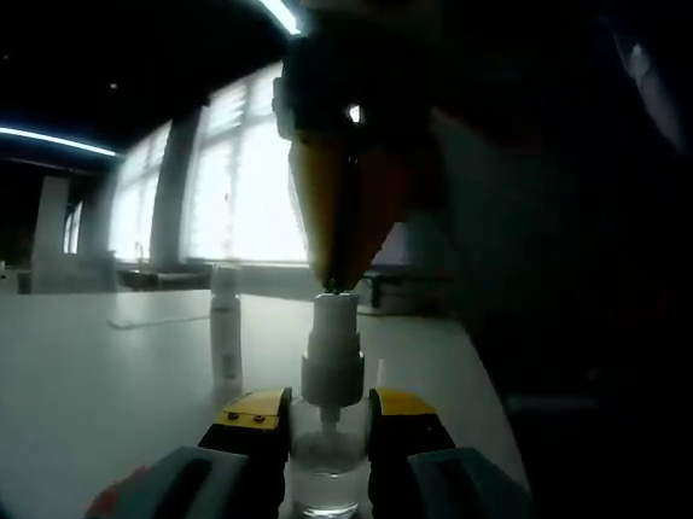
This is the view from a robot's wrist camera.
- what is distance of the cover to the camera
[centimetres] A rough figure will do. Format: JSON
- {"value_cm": 8}
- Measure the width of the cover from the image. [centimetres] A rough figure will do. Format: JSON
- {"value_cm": 2}
